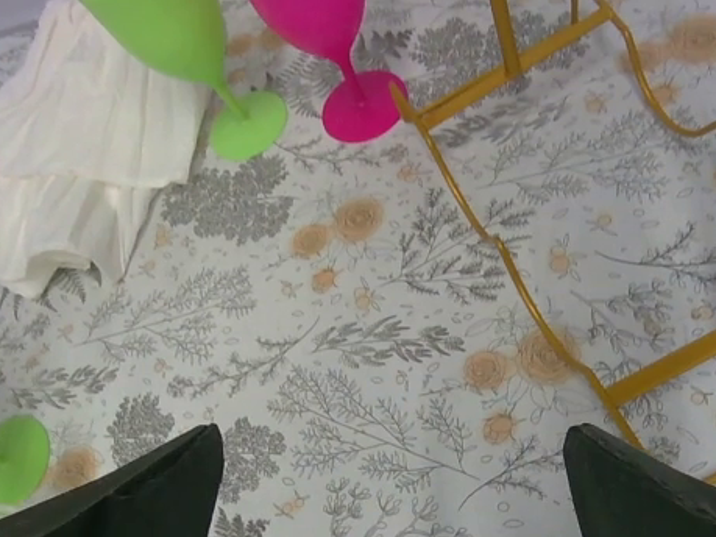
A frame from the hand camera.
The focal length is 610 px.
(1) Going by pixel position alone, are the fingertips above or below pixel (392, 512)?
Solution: The fingertips appear above pixel (392, 512) in the image.
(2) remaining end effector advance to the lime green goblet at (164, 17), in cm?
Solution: Approximately 34.4 centimetres.
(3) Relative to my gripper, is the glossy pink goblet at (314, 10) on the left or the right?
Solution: Should be left.
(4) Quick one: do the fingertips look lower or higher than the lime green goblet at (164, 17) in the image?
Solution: The fingertips are lower in the image.
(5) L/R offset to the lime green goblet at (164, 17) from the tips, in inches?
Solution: It comes to 6.0 inches to the left.
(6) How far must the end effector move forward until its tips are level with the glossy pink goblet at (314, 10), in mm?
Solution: 333 millimetres in the pointing direction.
